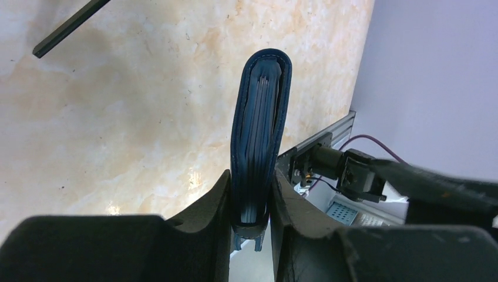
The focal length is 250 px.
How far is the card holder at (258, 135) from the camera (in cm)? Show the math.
Actual size: about 2.3 cm
Edge pixels: (230, 144), (278, 153)
Apparent size = sqrt((278 - 230)^2 + (153 - 144)^2) = 49 px
Distance = focal length * actual size / apparent size = 250 * 2.3 / 49 = 11.7 cm
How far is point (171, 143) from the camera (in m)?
0.23
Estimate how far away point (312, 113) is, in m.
0.50
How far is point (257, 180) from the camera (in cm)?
12.0
